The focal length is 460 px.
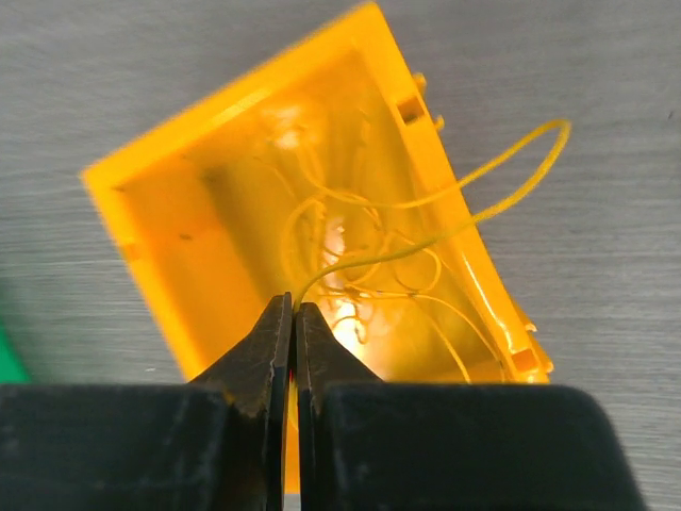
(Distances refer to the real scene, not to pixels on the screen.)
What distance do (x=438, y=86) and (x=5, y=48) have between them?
0.767 feet

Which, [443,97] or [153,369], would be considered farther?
[153,369]

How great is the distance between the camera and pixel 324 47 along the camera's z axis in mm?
147

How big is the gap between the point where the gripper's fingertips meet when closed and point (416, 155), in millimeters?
63

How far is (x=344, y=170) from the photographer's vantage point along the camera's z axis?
8.86 inches

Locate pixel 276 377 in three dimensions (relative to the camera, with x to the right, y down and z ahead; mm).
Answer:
(-12, 22, 84)

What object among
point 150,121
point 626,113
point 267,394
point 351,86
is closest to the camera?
point 267,394

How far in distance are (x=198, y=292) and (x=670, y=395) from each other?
0.739ft

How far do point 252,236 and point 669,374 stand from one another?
0.21 meters

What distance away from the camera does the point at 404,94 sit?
0.15 metres

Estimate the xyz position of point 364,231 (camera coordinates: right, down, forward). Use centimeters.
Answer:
(1.1, -1.2, 23.0)

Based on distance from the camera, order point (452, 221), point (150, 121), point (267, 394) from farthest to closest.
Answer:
point (150, 121)
point (452, 221)
point (267, 394)

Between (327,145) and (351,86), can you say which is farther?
(327,145)

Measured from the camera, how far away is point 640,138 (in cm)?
21.0

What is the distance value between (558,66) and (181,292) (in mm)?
188

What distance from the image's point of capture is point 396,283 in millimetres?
233

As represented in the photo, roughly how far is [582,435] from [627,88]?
21.9 cm

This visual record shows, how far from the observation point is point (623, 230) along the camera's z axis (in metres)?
0.22

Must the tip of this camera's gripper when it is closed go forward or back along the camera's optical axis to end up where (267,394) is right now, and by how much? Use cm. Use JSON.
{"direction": "back", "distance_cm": 7.5}

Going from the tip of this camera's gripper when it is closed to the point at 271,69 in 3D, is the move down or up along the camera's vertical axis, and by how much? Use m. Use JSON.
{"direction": "up", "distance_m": 0.079}

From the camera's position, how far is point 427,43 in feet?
0.70

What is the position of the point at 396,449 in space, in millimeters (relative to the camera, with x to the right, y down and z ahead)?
(4, 13, 32)

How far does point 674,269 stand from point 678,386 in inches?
2.24

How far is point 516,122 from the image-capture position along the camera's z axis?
0.705 ft

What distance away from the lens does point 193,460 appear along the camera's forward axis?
32 mm

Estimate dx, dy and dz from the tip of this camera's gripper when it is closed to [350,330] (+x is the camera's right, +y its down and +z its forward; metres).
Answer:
(0.020, 0.022, 0.091)

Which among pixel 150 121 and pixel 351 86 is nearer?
pixel 351 86
